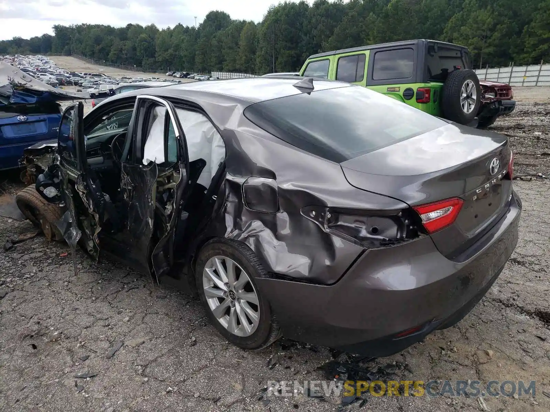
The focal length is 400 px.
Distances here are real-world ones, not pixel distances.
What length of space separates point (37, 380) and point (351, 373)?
5.92 feet

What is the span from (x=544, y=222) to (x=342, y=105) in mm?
2889

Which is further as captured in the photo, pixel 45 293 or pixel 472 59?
pixel 472 59

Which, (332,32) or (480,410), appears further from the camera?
(332,32)

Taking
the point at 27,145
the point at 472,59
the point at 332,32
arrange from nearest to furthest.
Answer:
1. the point at 27,145
2. the point at 472,59
3. the point at 332,32

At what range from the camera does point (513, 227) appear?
2377mm

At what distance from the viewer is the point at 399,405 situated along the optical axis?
6.61 ft

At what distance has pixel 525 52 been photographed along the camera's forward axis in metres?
48.9

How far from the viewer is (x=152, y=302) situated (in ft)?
9.89

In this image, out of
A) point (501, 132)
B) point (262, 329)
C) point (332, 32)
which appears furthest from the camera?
point (332, 32)

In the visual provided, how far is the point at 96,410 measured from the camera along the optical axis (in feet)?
6.79

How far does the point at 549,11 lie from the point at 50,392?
5810 centimetres

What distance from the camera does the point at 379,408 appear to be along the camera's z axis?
6.57ft

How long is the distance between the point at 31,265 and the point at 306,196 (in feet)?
9.91

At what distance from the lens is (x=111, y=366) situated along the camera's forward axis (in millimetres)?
2371

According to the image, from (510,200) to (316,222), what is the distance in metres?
1.48

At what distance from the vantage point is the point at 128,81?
56.4 m

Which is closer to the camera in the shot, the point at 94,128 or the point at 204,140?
the point at 204,140

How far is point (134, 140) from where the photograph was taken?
2857mm

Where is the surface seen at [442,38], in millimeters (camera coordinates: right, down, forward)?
(24697, -24748, 58406)

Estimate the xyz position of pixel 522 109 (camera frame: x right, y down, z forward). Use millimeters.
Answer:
(7962, -3115, 12758)

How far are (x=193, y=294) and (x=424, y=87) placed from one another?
17.3ft

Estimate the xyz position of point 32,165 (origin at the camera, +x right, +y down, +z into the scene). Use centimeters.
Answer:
(-273, -46, 446)
